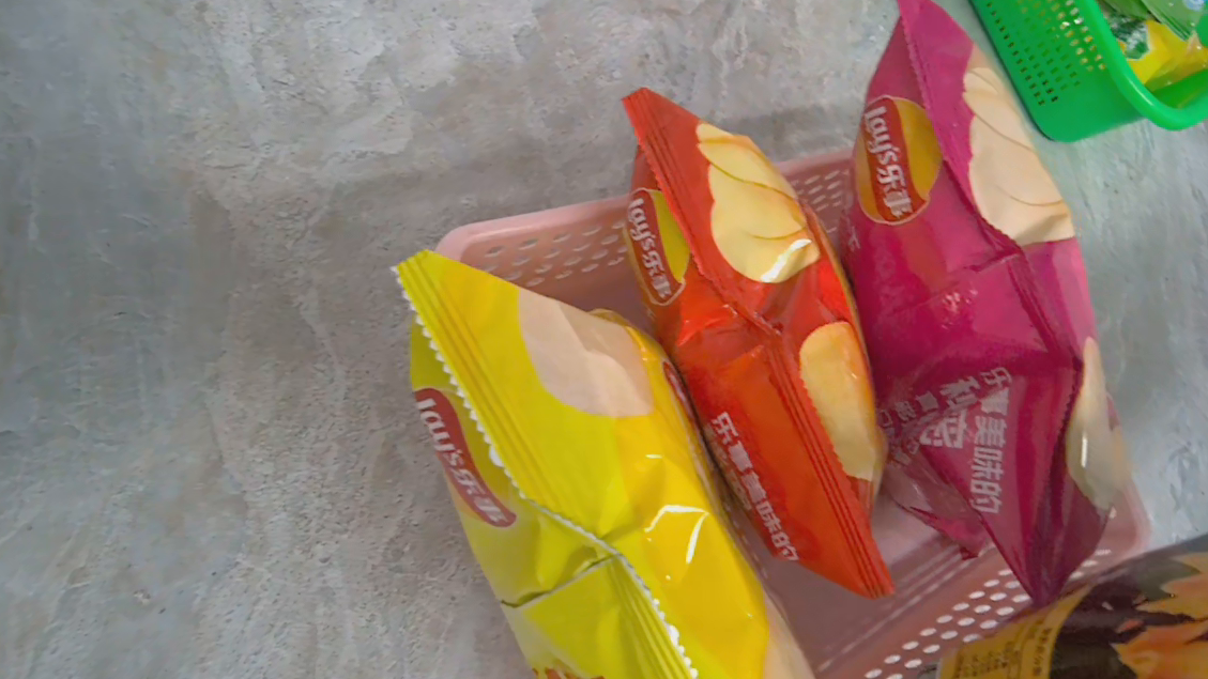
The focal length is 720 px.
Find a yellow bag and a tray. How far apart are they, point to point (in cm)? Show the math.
Yellow bag: at (655, 638), depth ~ 17.0 cm
Tray: at (555, 251), depth ~ 30.4 cm
Offset across the image ~ 11.2 cm
Depth offset = 30.4 - 17.0 = 13.4 cm
Straight-line distance = sqrt(offset across the image**2 + depth offset**2) = sqrt(11.2**2 + 13.4**2) = 17.5 cm
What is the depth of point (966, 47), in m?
0.274
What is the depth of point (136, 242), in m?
0.299
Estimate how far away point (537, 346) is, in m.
0.172
